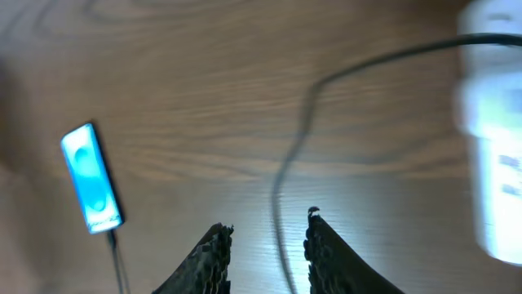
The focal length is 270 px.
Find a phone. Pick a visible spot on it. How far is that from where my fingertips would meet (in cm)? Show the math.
Where the fingertips would meet: at (257, 243), depth ~ 9.5 cm
Phone: at (80, 146), depth ~ 39.6 cm
Forward = object depth - fingertip depth = 39.6 - 9.5 = 30.1 cm
Right of the fingertips ~ -26.9 cm
Down from the fingertips ~ -3.4 cm
Straight-line distance = sqrt(forward**2 + right**2 + down**2) = sqrt(30.1**2 + (-26.9)**2 + (-3.4)**2) = 40.5 cm
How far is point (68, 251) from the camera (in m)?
0.443
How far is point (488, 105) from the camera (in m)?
0.178
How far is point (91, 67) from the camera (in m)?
0.379
